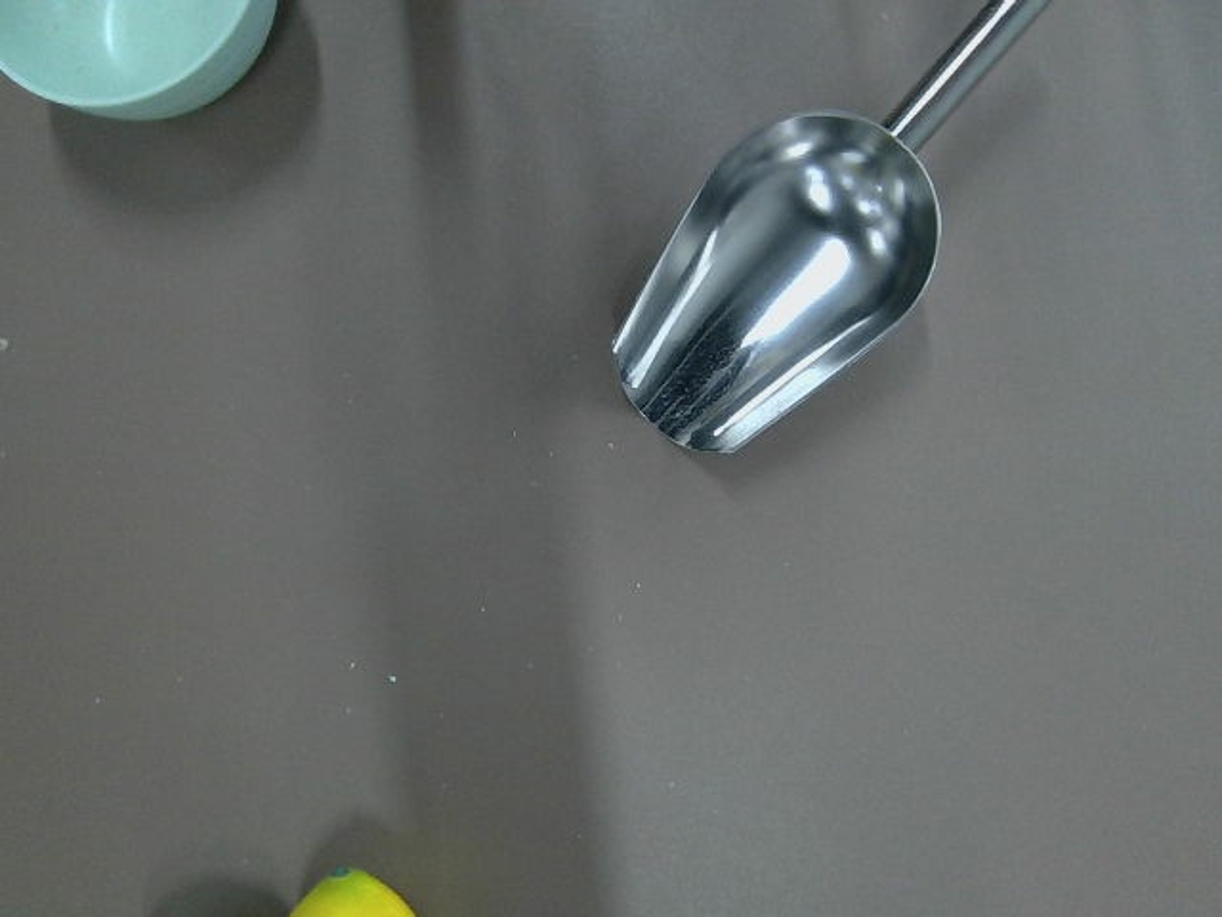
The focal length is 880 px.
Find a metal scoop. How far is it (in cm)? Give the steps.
Location: (783, 277)
Opposite edges: (741, 141), (933, 269)
Apparent span = √((933 − 741)² + (269 − 141)²) = 231 px
True span ≈ 9.2 cm
Depth = focal length × true span ÷ apparent span = 880 × 9.2 ÷ 231 = 35.0 cm
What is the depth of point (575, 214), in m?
0.40
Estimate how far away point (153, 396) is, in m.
0.41
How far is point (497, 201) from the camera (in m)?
0.40
